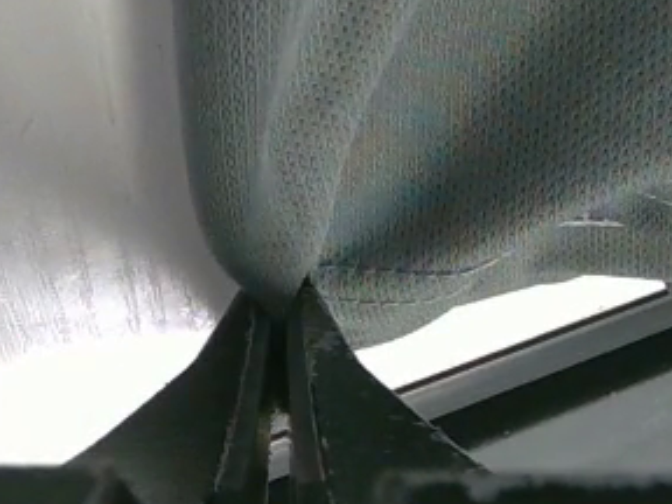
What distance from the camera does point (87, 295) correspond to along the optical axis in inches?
5.21

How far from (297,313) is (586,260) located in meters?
0.073

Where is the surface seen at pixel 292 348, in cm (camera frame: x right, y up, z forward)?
(-0.6, -1.2, 11.5)

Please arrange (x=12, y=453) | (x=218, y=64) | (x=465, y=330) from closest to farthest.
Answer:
(x=218, y=64) → (x=12, y=453) → (x=465, y=330)

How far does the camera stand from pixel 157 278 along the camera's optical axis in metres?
0.136

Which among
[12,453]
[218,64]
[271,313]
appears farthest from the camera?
[12,453]

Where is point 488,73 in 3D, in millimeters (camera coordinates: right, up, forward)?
(23, 26, 137)

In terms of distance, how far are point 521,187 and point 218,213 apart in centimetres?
5.2

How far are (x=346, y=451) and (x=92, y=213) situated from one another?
0.056 metres

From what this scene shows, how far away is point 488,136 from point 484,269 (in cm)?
2.8

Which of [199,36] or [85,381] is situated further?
[85,381]

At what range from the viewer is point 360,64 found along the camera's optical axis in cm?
11.9

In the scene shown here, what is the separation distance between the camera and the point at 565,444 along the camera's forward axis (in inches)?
9.65

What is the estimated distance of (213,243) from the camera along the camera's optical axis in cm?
13.1

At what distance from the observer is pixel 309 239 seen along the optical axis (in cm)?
13.5

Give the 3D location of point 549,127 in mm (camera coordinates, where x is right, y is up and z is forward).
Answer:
(33, 19, 144)

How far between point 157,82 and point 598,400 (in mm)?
164

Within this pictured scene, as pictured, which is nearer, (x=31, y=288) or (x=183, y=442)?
(x=183, y=442)

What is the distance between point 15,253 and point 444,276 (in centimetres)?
7.1

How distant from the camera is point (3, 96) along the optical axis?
10.2 cm

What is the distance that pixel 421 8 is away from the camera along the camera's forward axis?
122 mm

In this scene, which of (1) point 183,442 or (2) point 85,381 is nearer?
(1) point 183,442

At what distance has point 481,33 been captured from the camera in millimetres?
131
